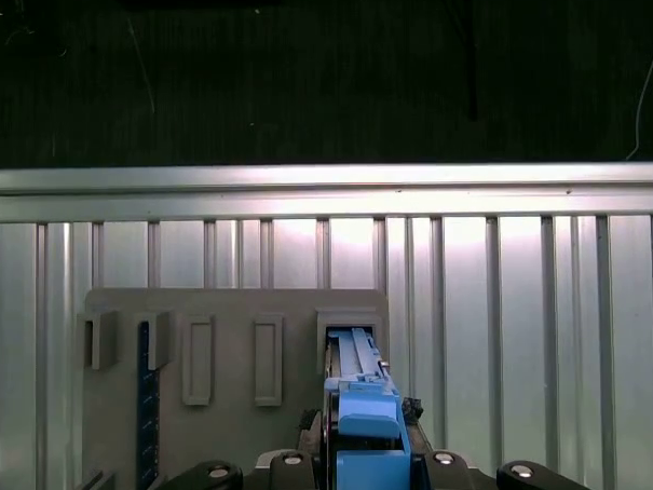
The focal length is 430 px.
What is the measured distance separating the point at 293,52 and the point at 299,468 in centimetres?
112.4

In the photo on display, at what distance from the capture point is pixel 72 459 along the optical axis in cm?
29.4

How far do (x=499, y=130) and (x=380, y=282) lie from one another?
938mm

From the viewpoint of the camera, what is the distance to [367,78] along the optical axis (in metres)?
1.083

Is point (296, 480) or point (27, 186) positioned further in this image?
point (27, 186)

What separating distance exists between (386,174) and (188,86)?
3.098 feet

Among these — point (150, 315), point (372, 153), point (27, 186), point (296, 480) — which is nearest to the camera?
point (296, 480)

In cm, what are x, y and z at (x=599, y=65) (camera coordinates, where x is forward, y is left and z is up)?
(109.4, -71.3, 46.9)

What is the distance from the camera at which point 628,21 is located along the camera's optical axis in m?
1.101

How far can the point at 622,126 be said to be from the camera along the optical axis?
1087 mm

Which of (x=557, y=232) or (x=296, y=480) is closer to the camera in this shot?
(x=296, y=480)

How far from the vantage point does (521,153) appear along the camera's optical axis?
1081 mm

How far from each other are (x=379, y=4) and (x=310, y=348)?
1.065m

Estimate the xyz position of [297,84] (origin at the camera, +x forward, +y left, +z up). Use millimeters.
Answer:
(1082, 73, 406)

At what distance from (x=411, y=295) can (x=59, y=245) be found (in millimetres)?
248

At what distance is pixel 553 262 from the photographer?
29.9 cm

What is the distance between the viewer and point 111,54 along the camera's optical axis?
1.088 m

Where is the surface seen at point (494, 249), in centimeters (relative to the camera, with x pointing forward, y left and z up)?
(30.0, -11.9, -0.3)

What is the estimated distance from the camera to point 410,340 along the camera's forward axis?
0.297 m

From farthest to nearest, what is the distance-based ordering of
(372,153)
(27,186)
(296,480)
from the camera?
(372,153) → (27,186) → (296,480)

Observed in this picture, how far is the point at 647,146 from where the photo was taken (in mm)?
1084

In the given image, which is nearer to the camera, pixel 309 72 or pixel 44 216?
pixel 44 216

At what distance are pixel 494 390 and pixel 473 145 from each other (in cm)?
89.9
